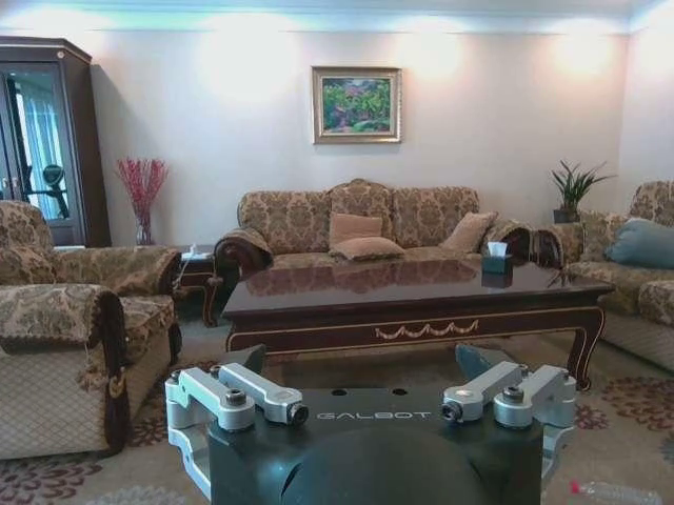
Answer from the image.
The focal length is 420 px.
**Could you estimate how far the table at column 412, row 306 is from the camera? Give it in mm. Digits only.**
1753

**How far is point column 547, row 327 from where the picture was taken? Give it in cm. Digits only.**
187.5

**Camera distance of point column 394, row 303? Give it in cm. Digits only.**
173.3

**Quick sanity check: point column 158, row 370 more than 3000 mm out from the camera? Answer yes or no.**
no

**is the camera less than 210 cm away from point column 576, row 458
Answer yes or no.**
yes

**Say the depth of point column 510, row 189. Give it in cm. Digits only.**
407.2

